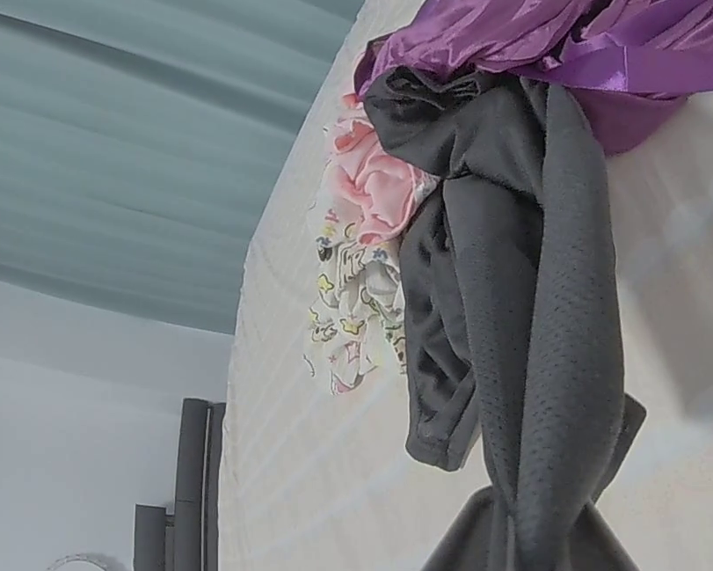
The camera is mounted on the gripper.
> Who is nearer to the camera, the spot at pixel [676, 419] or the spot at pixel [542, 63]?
The spot at pixel [676, 419] is the nearer one.
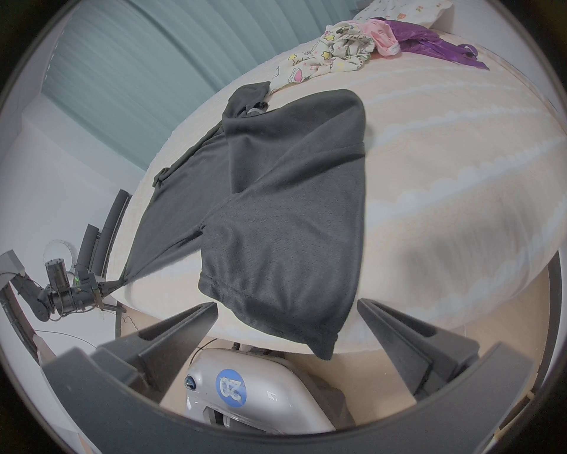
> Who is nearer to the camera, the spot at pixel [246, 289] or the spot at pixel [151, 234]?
The spot at pixel [246, 289] is the nearer one.
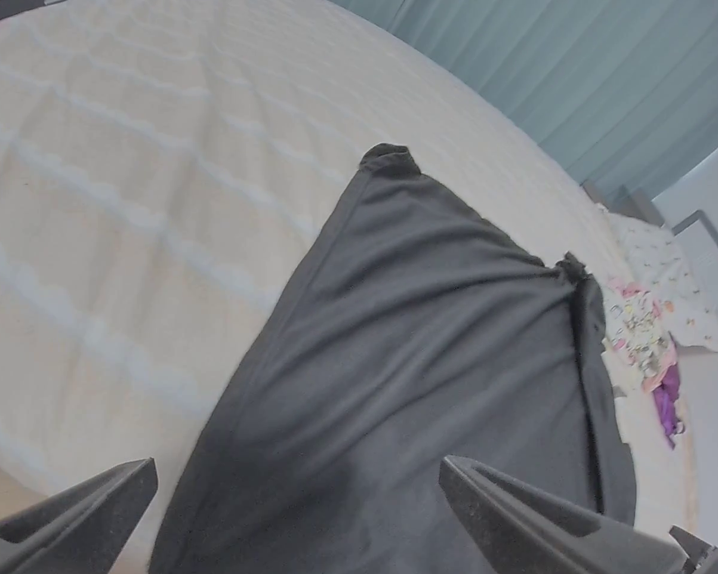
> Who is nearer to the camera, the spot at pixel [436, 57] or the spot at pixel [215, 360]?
The spot at pixel [215, 360] is the nearer one.
